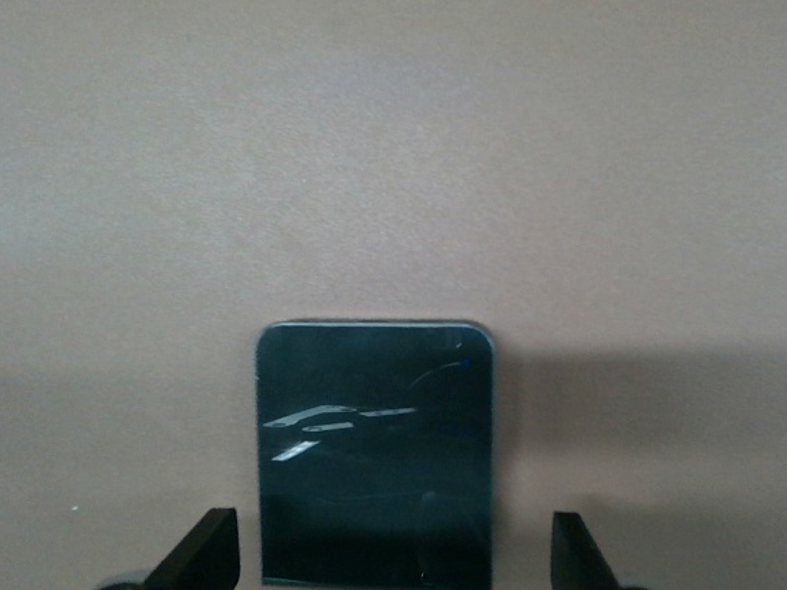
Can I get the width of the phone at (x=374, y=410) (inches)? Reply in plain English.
The estimated width of the phone at (x=374, y=410) is 2.8 in.

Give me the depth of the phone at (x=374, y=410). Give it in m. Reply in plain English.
Seen from the camera, the phone at (x=374, y=410) lies at a depth of 0.160 m.

